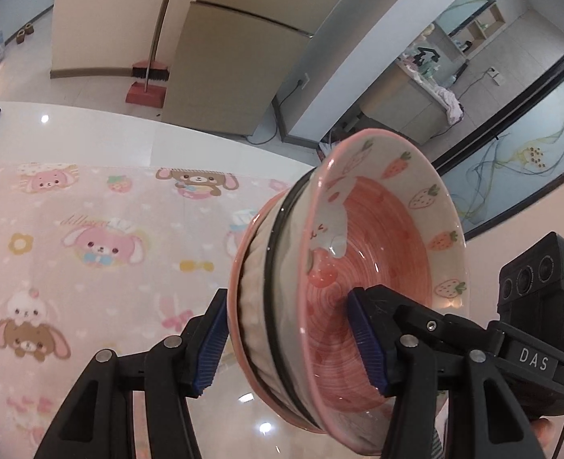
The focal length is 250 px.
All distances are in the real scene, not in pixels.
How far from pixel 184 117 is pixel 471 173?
2.06m

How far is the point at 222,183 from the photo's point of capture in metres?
0.29

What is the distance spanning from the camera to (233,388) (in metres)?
0.18

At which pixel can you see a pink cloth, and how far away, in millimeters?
[88,241], 186 millimeters

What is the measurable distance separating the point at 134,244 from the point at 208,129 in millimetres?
1176

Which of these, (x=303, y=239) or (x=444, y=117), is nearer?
(x=303, y=239)

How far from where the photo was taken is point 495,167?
133.8 centimetres

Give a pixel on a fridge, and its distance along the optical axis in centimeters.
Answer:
(229,59), 84.9 centimeters

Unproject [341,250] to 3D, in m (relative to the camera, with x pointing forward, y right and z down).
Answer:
(0.132, 0.032, 0.012)

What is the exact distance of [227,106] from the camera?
1.09m

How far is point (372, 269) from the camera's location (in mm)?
140

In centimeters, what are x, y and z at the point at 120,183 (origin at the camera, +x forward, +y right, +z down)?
(22.6, -17.6, -4.9)

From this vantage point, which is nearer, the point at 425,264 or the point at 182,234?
the point at 425,264

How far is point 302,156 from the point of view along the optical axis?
1.54 m

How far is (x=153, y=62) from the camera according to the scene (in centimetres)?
95.6

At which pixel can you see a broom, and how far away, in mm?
[149,71], 991 mm

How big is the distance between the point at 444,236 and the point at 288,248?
0.344ft

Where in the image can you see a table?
[129, 137]

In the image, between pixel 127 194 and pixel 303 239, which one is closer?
pixel 303 239

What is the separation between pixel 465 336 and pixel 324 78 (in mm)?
1386

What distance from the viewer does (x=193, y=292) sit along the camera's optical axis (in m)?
0.22
